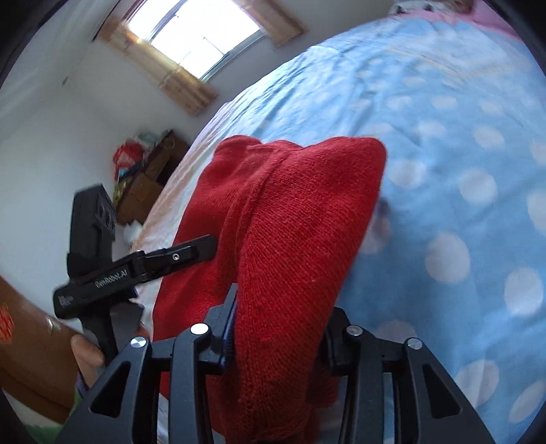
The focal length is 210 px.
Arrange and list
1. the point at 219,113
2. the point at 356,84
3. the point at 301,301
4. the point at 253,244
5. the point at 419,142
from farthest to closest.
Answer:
the point at 219,113 → the point at 356,84 → the point at 419,142 → the point at 253,244 → the point at 301,301

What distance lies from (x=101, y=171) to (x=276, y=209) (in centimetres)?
261.5

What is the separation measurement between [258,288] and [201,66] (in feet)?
8.046

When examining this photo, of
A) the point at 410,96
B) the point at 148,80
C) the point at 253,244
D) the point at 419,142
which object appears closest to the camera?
the point at 253,244

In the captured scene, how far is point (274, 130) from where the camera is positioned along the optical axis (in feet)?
1.114

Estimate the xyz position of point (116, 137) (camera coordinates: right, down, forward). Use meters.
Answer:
(-2.035, -1.256, 1.917)

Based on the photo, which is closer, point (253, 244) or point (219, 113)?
point (253, 244)

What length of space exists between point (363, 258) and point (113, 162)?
108.34 inches

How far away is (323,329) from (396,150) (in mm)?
154

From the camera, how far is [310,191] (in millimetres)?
99

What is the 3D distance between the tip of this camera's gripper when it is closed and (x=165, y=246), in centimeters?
33.8

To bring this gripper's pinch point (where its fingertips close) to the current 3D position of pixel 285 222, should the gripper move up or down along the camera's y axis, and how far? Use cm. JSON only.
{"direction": "up", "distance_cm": 4.2}

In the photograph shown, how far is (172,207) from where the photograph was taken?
507 millimetres

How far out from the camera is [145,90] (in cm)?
163.7

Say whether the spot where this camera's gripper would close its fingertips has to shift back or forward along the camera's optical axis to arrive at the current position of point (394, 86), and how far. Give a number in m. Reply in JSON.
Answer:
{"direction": "forward", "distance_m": 0.059}

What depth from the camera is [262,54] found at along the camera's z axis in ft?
4.812

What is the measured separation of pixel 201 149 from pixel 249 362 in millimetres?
730

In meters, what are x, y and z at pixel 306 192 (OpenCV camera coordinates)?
(0.016, -0.020, 0.099)

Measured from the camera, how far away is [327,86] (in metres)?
0.315

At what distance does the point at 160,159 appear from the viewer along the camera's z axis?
1.858 metres

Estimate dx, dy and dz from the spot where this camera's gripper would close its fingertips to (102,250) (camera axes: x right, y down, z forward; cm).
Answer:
(-14.6, -2.3, 0.3)

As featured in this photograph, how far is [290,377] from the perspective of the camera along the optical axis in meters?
0.067

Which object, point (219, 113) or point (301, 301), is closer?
point (301, 301)

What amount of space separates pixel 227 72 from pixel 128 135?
1548 millimetres

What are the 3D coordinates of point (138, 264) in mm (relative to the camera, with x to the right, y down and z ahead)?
(-88, 20, 115)

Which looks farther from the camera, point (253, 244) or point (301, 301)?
point (253, 244)

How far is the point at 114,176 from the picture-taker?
1.824 meters
